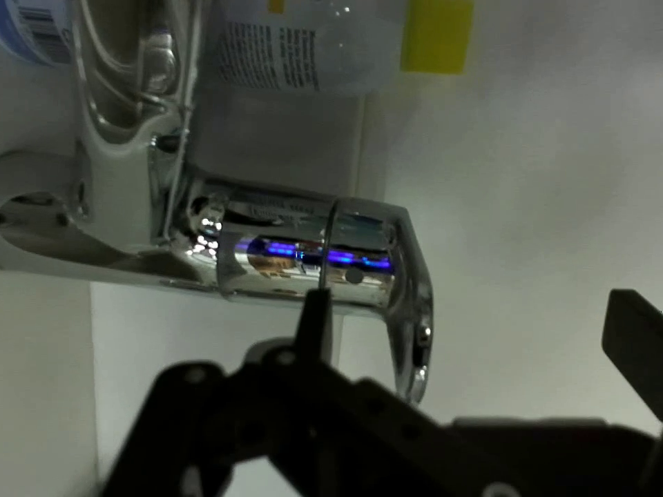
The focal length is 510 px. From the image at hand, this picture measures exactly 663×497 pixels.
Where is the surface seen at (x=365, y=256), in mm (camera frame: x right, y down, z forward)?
(15, 3, 221)

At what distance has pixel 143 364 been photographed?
1.143 feet

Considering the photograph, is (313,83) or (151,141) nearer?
(151,141)

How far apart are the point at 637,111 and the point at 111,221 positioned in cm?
26.9

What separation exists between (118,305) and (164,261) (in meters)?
0.132

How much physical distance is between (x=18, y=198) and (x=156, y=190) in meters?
0.099

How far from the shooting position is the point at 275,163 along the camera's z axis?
293 millimetres

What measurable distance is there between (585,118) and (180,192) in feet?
0.712

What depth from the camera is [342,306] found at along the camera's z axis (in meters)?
0.229

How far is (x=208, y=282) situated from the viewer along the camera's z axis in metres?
0.227

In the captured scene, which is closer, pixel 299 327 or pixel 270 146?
pixel 299 327

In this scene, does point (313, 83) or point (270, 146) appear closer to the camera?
point (313, 83)

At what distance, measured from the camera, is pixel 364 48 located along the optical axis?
0.211 meters

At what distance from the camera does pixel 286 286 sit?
0.225 meters

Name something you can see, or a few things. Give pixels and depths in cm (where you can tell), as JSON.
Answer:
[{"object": "lever", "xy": [411, 337]}, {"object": "tap", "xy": [277, 241], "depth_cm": 22.2}]

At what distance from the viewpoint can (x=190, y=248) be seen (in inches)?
8.65

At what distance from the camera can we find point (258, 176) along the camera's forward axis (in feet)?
0.971

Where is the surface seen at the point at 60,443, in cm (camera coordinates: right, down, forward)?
(-16.7, 12.1, 32.7)
